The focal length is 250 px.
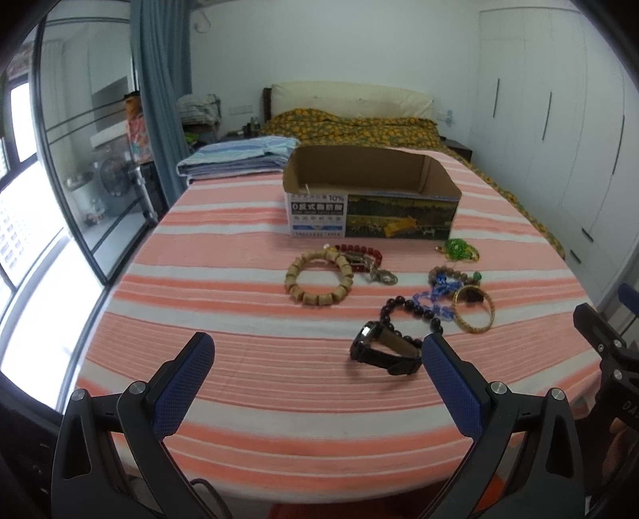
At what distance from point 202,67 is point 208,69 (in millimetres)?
80

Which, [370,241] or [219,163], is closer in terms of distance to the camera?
[370,241]

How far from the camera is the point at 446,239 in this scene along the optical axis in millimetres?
385

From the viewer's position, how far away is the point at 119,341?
9.12 inches

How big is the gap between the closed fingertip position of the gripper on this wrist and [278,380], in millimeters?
125

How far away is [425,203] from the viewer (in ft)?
1.110

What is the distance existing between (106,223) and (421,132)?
3.374 metres

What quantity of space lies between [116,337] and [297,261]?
0.277 m

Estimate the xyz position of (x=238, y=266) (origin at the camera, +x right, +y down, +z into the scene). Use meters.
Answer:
(-0.112, 0.004, 0.341)

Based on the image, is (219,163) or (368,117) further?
(368,117)

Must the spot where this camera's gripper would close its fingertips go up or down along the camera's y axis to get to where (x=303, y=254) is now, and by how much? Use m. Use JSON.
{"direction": "up", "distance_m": 0.048}

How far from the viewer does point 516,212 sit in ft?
1.586

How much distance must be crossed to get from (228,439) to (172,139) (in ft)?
6.476

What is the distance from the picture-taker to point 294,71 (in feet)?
6.199

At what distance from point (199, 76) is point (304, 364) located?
286.9 centimetres

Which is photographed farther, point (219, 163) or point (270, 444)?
point (219, 163)

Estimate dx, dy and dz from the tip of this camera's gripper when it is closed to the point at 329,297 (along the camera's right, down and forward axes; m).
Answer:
(0.014, 0.004, 0.156)

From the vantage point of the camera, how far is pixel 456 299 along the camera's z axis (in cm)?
27.7

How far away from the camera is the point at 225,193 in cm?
52.0

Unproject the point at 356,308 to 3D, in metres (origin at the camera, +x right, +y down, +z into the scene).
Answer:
(0.047, 0.052, 0.288)

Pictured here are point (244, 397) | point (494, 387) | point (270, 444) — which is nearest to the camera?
point (494, 387)

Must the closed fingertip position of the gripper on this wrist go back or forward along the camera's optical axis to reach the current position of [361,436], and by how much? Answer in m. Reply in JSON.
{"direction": "forward", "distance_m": 0.046}

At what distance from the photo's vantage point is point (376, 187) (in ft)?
1.730

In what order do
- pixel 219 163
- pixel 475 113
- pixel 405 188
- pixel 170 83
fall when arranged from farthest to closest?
1. pixel 475 113
2. pixel 170 83
3. pixel 219 163
4. pixel 405 188

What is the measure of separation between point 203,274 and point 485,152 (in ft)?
9.760

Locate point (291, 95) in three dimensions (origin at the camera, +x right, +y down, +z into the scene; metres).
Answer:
(-0.242, -1.608, 1.941)

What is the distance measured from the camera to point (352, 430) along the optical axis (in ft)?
0.595
